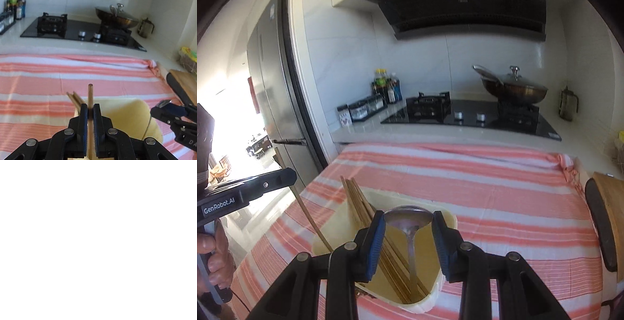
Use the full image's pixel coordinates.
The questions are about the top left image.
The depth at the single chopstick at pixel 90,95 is 0.136 m.
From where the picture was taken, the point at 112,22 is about 0.677 m away.
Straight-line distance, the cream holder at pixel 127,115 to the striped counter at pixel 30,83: 0.315 m.
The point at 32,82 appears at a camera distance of 0.372 m.
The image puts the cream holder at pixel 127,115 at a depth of 0.267 m.
